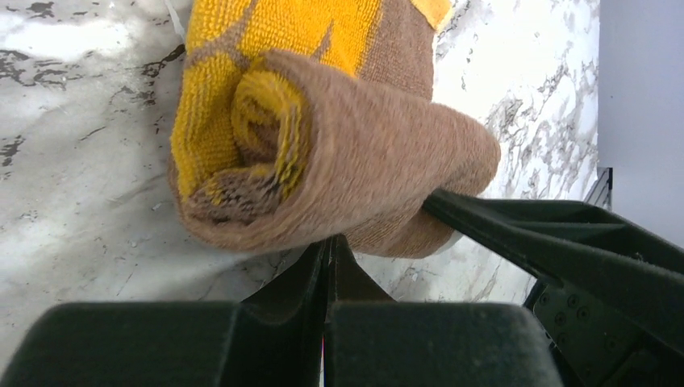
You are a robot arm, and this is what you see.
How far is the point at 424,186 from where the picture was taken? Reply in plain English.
The estimated depth of the point at 424,186 from the camera is 13.1 centimeters.

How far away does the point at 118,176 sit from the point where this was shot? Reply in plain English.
The range from the camera to the point at 118,176 is 10.1 centimeters.

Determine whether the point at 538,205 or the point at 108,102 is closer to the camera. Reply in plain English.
Of the point at 538,205 and the point at 108,102, the camera is closer to the point at 108,102.

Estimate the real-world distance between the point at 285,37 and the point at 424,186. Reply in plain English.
The distance separating the point at 285,37 and the point at 424,186 is roughly 7.1 centimeters.

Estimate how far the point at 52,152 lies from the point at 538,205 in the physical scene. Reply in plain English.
Measured in 3D, the distance from the point at 538,205 to the point at 52,152 is 17.7 centimeters.

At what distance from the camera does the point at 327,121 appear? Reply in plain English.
The camera sees the point at 327,121 at a depth of 8.7 centimeters.

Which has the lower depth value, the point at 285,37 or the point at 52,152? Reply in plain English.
When the point at 285,37 and the point at 52,152 are compared by distance to the camera, the closer is the point at 52,152.

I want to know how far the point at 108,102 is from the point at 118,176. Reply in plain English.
The Euclidean distance from the point at 108,102 to the point at 118,176 measures 2.1 centimeters.

